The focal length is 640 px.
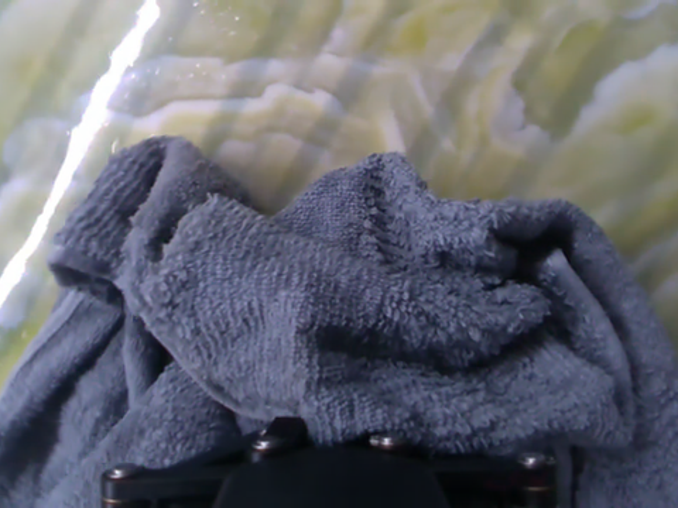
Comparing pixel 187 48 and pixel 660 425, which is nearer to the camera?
pixel 660 425

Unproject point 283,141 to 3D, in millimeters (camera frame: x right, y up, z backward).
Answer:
(-24, 47, -269)

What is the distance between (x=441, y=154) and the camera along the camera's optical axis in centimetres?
25.8

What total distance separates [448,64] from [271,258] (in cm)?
13.2

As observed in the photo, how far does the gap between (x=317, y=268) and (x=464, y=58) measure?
133mm

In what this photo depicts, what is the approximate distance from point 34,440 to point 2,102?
0.151 m

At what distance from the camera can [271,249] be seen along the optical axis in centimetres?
17.1

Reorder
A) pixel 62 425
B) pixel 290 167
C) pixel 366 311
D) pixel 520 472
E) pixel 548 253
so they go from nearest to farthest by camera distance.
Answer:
pixel 520 472
pixel 366 311
pixel 548 253
pixel 62 425
pixel 290 167

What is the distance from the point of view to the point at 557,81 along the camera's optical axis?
0.249 m

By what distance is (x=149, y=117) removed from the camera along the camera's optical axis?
279mm

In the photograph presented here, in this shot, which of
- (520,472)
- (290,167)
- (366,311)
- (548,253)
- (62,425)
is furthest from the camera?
(290,167)

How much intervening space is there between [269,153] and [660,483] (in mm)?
188

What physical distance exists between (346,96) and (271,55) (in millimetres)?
37

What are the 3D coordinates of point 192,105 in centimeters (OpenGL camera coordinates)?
(-6.3, 6.4, -27.5)

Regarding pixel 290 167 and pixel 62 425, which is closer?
pixel 62 425

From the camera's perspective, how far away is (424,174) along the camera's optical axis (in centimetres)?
25.9

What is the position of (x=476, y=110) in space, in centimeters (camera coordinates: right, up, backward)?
(5.5, 5.7, -25.5)

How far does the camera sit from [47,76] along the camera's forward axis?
28.6cm

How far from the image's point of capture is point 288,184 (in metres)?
0.269

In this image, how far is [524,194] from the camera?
0.253 m

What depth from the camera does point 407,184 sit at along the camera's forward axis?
19.5cm

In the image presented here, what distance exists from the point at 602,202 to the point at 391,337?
0.130 meters

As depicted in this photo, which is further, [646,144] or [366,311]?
[646,144]
